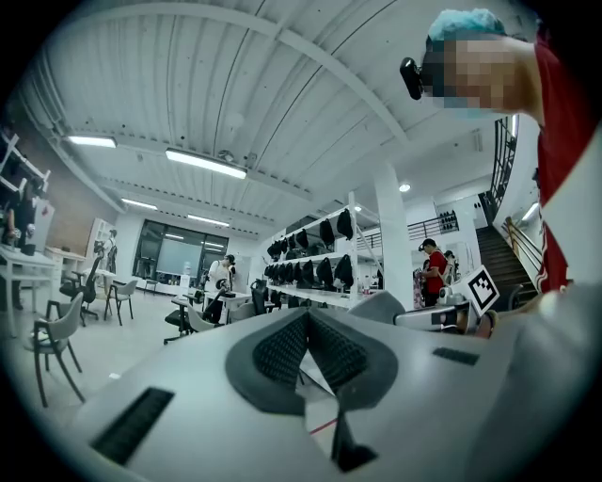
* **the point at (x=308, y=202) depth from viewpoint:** 303cm
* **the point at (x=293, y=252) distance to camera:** 243cm
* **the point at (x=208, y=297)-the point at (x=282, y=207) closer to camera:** The point at (x=208, y=297)
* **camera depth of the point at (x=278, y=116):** 134cm
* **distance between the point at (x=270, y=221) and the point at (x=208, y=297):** 282cm
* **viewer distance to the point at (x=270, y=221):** 439cm
